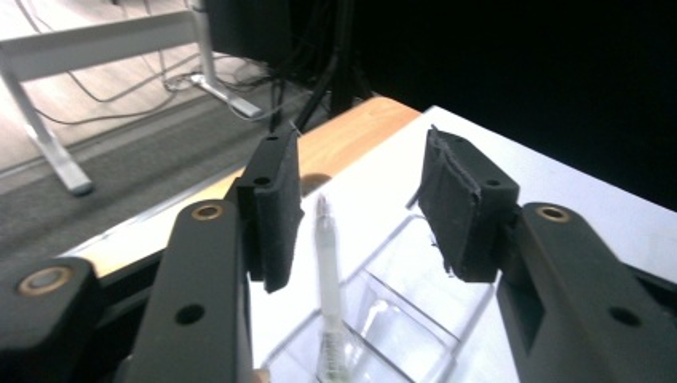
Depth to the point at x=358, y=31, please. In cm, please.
131.2 centimetres, roughly.
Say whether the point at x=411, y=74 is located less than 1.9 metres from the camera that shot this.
yes
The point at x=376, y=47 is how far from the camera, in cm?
Roughly 129.1 centimetres from the viewpoint.
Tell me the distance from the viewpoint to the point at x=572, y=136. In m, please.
Roughly 0.953 metres from the viewpoint.
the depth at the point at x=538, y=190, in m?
Somewhere near 0.409 metres.
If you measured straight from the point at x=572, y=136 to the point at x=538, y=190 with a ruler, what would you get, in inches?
That's roughly 27.5 inches.
